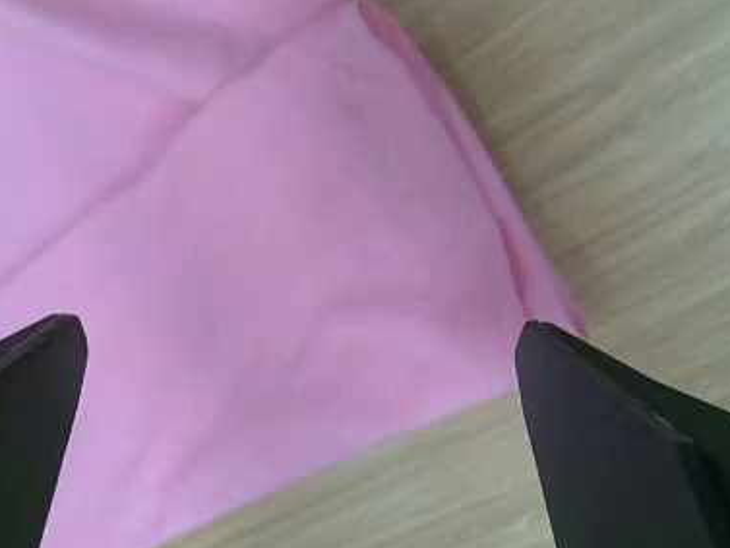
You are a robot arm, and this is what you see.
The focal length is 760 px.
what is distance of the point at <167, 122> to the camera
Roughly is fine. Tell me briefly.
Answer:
Around 27 cm.
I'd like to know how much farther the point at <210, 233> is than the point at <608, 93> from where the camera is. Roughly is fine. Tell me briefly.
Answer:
Around 5 cm, I think.
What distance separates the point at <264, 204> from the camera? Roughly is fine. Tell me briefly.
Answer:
27 cm.
